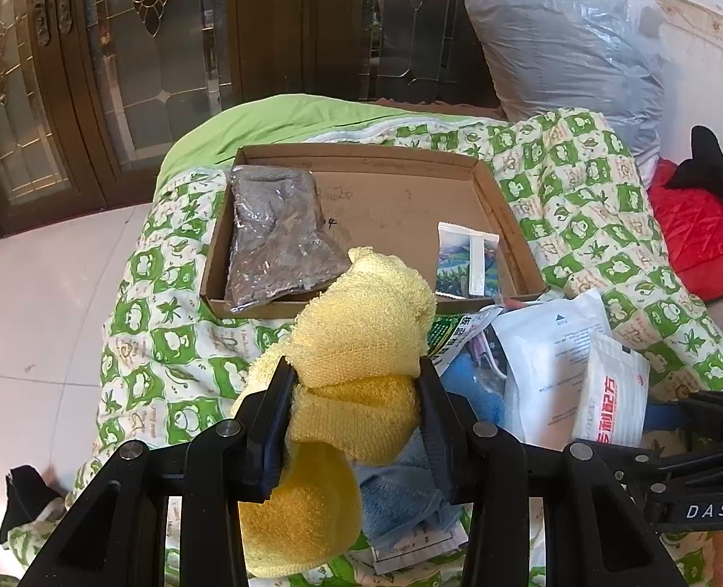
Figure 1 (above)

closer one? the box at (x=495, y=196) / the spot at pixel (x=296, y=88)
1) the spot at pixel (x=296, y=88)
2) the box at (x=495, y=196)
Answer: 2
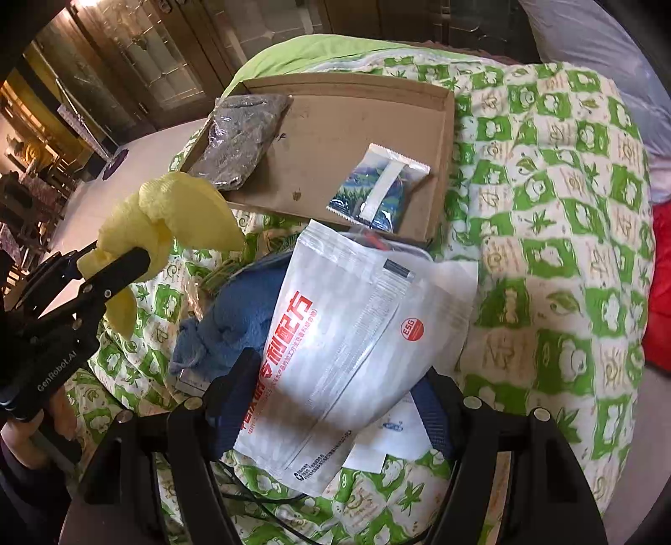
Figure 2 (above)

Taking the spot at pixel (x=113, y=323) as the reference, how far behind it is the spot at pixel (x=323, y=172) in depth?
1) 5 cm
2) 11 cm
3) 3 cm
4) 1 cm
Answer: 2
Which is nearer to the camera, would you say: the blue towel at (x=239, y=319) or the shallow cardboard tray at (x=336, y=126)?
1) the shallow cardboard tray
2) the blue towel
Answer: 2
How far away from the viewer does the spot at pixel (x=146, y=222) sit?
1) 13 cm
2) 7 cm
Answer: 1
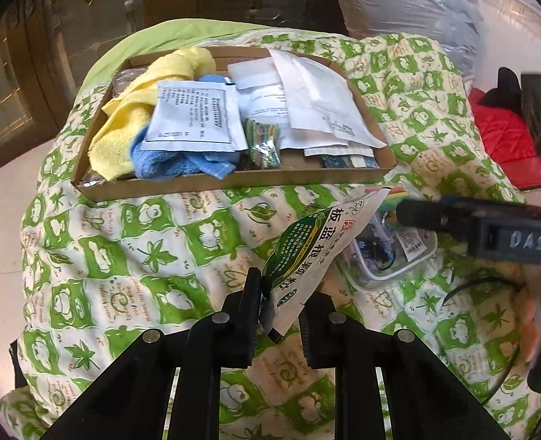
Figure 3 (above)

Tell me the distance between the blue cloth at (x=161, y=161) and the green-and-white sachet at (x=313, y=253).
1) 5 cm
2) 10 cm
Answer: 2
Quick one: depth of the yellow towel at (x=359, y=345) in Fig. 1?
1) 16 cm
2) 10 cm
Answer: 2
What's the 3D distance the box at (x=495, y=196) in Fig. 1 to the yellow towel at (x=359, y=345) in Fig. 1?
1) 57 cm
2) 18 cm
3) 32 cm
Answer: 3
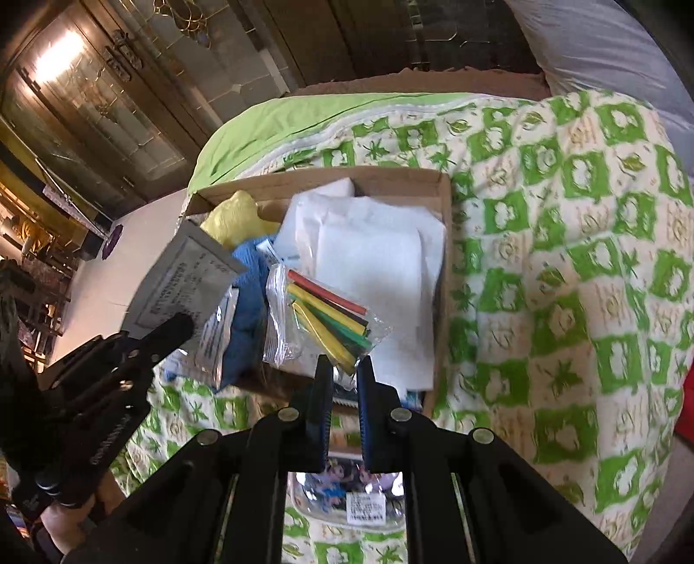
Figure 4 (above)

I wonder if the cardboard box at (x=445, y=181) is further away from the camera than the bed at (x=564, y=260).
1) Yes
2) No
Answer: 1
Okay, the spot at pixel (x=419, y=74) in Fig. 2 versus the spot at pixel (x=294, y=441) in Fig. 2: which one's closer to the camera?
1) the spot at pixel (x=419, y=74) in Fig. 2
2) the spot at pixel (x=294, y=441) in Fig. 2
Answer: 2
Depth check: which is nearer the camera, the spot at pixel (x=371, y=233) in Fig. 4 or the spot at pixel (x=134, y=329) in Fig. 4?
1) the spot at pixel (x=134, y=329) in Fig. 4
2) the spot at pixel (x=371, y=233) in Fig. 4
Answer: 1
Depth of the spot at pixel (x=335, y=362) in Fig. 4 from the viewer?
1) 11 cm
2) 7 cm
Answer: 1
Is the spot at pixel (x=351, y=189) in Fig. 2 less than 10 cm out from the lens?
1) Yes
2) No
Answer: 2
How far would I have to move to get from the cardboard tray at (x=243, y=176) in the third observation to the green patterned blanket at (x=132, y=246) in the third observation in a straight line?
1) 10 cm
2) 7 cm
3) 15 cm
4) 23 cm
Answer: 1
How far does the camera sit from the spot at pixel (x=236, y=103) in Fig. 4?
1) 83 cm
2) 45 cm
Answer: 1
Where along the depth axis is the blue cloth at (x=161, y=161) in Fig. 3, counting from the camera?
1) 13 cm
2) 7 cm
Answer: 1
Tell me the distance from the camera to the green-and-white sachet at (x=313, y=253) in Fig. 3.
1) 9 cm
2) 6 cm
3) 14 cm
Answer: 1
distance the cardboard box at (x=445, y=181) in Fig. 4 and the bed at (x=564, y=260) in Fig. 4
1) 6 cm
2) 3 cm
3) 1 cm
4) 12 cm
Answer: 4
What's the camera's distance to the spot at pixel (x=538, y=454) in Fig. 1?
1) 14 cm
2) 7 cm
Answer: 2
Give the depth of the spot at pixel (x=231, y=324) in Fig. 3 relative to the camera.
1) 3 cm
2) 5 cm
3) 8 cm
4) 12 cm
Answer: 3
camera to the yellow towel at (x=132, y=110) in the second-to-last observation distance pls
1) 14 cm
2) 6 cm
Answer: 1
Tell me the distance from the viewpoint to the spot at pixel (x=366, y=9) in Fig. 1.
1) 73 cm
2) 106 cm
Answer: 1
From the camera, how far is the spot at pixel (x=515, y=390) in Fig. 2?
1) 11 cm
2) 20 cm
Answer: 1
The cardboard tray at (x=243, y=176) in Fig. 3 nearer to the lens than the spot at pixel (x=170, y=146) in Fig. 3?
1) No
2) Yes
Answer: 1
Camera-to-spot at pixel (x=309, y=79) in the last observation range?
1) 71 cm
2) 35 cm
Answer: 1
